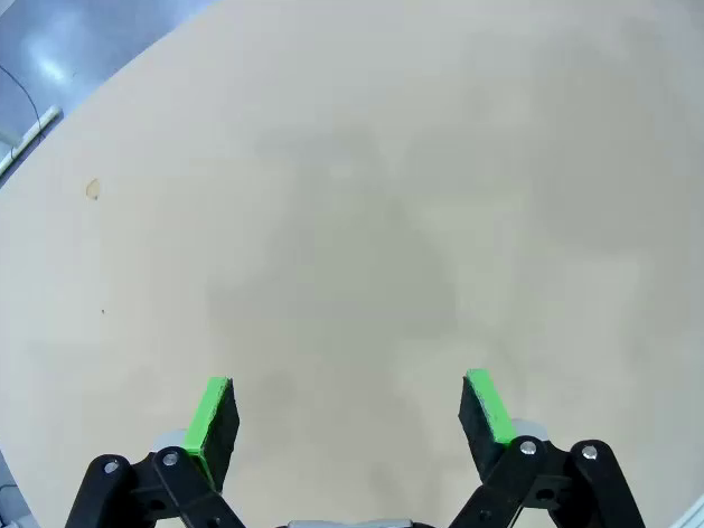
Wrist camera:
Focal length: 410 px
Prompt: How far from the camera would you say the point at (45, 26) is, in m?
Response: 1.540

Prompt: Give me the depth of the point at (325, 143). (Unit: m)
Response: 0.269

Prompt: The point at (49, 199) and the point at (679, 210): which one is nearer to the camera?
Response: point at (679, 210)

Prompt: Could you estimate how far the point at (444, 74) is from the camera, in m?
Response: 0.268

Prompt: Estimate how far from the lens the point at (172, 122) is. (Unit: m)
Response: 0.287

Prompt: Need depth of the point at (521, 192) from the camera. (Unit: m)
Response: 0.251

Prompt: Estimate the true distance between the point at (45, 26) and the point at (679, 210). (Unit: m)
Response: 2.740

